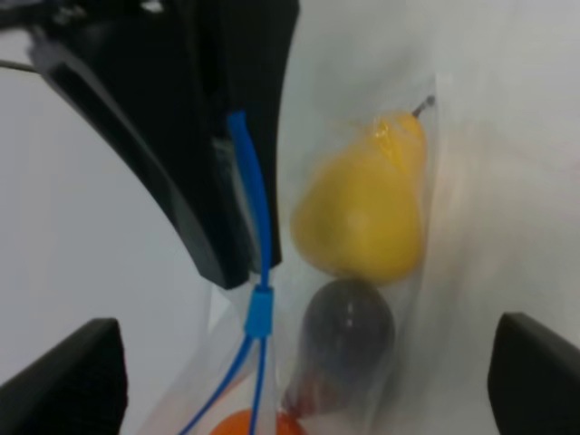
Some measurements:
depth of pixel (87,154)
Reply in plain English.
Roughly 44.5 cm.
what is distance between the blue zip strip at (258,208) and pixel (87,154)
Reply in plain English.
Somewhere around 36.2 cm.
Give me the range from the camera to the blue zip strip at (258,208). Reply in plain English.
Approximately 12.1 cm.
